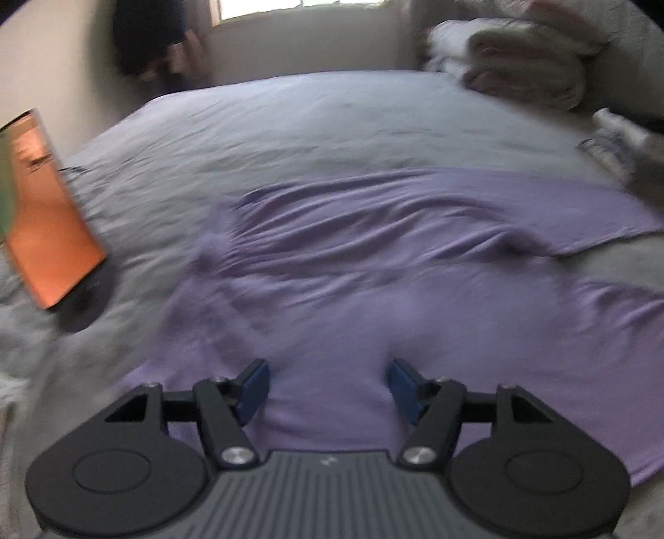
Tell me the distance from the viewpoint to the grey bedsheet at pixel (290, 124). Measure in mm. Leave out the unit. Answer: 509
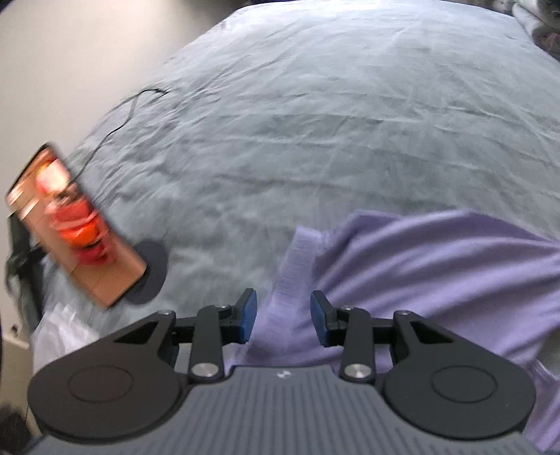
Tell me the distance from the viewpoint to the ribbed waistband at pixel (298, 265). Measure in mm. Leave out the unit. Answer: 210
